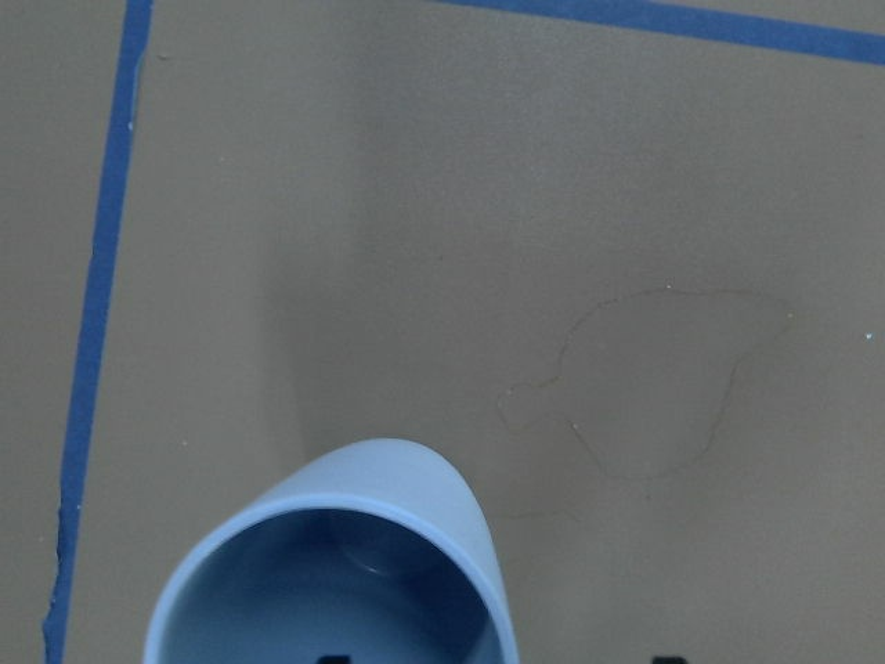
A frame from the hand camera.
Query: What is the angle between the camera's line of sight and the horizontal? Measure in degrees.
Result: 85°.
